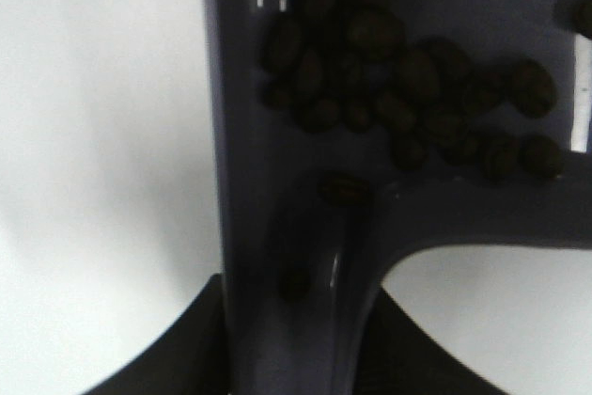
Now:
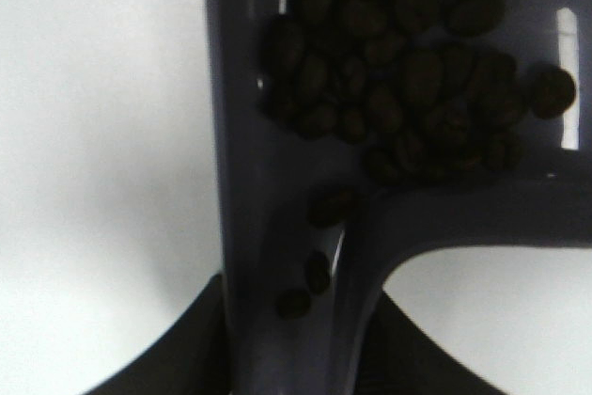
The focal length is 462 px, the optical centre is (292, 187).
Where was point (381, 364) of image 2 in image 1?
on the gripper
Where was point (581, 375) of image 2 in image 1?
out of view
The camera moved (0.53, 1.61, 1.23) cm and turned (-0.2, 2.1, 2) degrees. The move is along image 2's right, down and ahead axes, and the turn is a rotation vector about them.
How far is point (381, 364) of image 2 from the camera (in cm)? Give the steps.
Match in image 1: it moves with the camera, so can't triangulate
Depth by eye ≈ 8.6 cm
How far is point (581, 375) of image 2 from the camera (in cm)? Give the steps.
Match in image 1: out of view, so can't triangulate
Depth by eye ≈ 15.0 cm
